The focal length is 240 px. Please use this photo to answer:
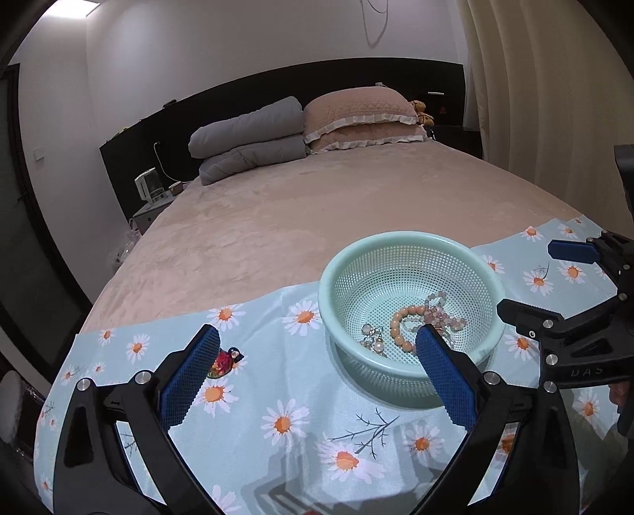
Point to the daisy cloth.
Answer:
(285, 420)

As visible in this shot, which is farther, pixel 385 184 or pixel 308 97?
pixel 308 97

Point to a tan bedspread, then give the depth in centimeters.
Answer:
(317, 206), 61.7 centimeters

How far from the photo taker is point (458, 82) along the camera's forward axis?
1.27 meters

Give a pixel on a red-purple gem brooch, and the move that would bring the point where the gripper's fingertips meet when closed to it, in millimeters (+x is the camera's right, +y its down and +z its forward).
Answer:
(223, 363), offset (-117, 98, 142)

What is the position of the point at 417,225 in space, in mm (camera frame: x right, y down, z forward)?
(205, -66, 465)

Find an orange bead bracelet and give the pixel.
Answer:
(395, 331)

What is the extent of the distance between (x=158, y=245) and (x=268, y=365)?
60.3 cm

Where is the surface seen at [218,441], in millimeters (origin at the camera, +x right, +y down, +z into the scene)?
(-104, 198, 191)

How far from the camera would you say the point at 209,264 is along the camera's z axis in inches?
19.25

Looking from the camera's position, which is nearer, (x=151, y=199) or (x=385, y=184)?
(x=385, y=184)

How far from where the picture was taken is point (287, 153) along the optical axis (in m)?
1.17

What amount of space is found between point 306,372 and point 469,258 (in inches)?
9.35

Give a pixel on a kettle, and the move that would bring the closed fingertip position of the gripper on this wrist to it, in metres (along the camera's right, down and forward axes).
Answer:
[149, 190], offset (-1.108, -0.482, 1.172)

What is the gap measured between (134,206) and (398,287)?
6.963ft

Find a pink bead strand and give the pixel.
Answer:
(440,313)

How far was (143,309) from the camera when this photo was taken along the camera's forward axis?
40.0 cm

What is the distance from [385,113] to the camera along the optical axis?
1.10m

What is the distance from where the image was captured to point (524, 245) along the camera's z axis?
0.34 metres

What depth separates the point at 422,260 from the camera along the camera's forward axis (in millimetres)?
318

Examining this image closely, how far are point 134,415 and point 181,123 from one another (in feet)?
6.03

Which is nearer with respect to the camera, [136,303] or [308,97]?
[136,303]

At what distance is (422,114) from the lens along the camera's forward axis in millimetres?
1335
